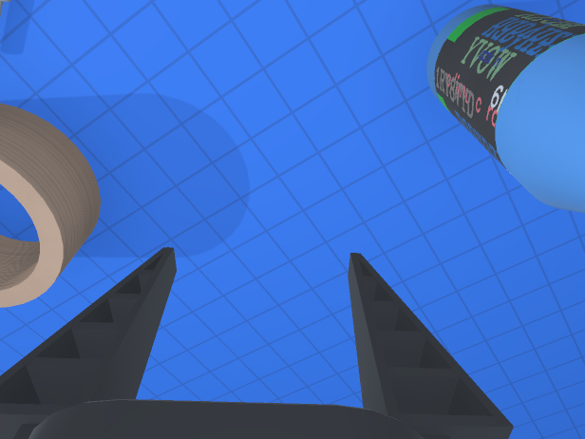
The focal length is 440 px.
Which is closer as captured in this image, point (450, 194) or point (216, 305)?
point (450, 194)

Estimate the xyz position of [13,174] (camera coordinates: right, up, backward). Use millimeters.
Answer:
(-125, 20, -201)

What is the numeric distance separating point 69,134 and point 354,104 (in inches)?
6.06

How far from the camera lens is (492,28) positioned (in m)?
0.169

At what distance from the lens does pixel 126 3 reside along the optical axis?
0.683 ft

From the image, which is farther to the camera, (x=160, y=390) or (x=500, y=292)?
(x=160, y=390)

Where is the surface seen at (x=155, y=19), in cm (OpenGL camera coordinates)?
(-6.5, 9.5, -21.2)

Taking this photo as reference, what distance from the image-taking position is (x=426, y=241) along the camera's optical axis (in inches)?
10.76

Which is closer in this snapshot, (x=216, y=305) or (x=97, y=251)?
(x=97, y=251)

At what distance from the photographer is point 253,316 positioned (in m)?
0.306

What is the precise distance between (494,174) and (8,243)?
0.952 ft

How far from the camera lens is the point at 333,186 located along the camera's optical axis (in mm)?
255

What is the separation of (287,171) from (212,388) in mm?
192

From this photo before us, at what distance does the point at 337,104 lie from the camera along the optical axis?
0.757 feet

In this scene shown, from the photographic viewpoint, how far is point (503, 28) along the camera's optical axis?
0.163 m

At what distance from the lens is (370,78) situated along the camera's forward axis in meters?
0.224

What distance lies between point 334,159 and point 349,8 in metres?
0.076

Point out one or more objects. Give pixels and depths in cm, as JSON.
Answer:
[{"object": "bottle", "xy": [526, 97], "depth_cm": 12.7}]
